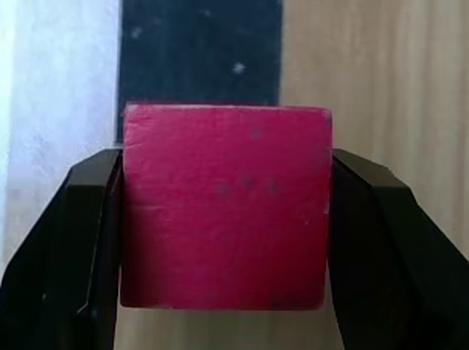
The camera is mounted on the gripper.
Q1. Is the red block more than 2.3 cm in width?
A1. Yes

